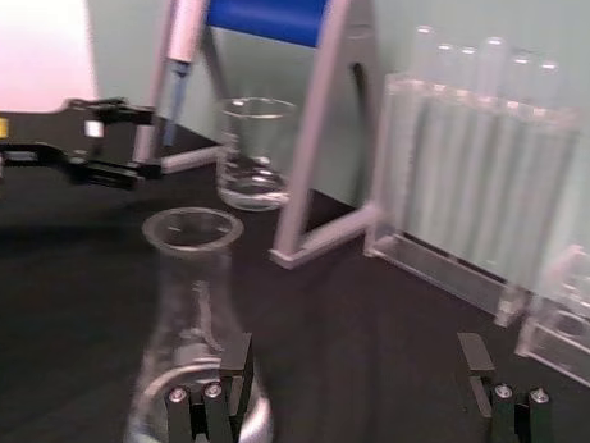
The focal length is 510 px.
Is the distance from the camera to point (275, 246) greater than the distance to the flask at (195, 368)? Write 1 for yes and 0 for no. 1
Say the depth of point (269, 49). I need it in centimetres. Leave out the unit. 66.4
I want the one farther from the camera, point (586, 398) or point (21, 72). point (21, 72)
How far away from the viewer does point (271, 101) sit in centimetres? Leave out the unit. 62.3
